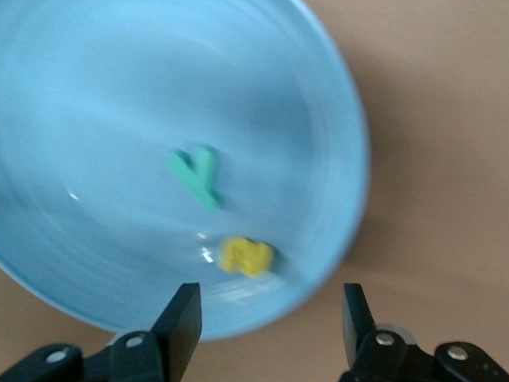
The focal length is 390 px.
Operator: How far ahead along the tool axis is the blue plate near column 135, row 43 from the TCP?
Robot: Something like 0.8 in.
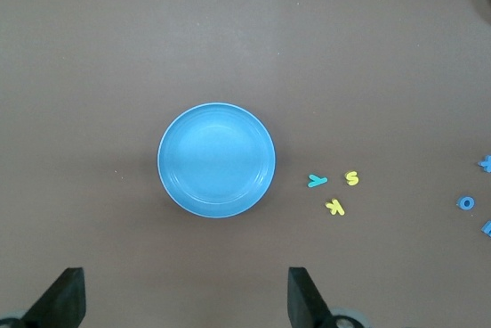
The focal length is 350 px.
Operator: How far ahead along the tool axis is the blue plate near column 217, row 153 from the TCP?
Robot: Something like 17.2 in.
